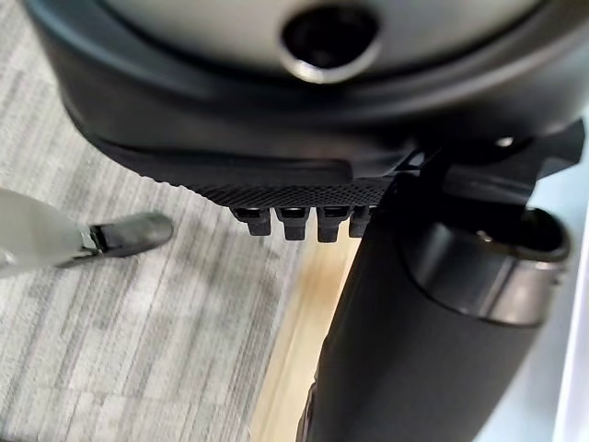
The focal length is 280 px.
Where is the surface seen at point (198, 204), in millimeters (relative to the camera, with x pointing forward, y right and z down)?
(531, -209, -54)

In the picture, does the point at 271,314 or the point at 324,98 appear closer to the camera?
the point at 324,98

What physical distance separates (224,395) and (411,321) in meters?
0.593

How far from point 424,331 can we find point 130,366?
58.9 cm

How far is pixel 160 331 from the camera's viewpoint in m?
0.507

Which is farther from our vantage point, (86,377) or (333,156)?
(86,377)

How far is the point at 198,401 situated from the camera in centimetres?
52.6

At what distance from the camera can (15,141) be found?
45.2 centimetres

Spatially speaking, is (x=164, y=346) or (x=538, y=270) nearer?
(x=538, y=270)

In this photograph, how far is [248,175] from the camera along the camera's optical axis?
0.225 feet

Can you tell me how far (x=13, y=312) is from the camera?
17.18 inches

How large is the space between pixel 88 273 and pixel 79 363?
0.152 meters

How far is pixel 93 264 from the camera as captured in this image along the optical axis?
0.474 m

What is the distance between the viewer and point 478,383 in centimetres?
6.2

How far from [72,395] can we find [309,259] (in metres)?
0.466

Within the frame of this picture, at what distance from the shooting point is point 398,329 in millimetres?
63

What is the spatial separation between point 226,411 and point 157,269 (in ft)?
1.001

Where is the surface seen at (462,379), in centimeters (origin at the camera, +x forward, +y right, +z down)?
(6.2, 3.4, 3.2)

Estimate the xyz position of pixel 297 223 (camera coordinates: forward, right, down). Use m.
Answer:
(0.170, -0.006, -0.006)

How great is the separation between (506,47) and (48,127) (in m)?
0.654

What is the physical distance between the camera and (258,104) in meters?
0.052
